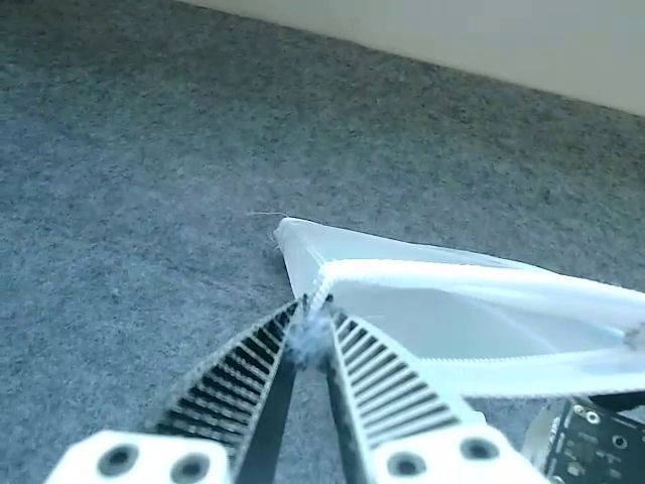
Which one is farther, camera-wise: the spot at (267, 157) or the spot at (500, 68)?
A. the spot at (500, 68)
B. the spot at (267, 157)
A
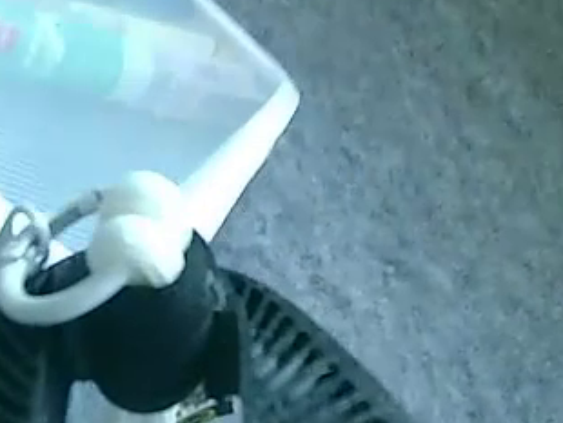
Which one is farther, camera-wise: the spot at (460, 414) or the white-and-green stick at (55, 40)?
A. the spot at (460, 414)
B. the white-and-green stick at (55, 40)
A
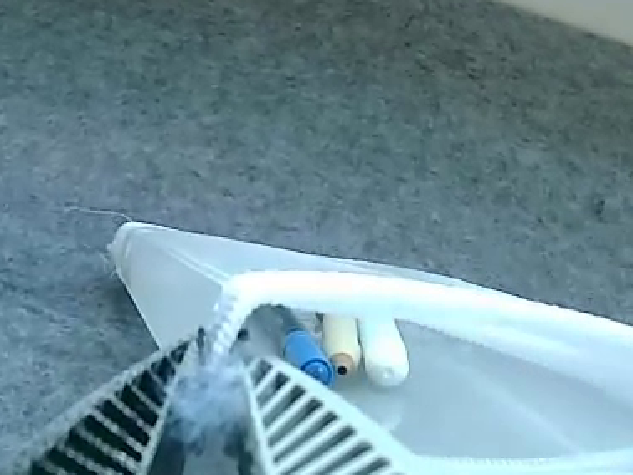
Which one is farther, camera-wise: the spot at (617, 295) or the spot at (295, 457)?
A. the spot at (617, 295)
B. the spot at (295, 457)
A
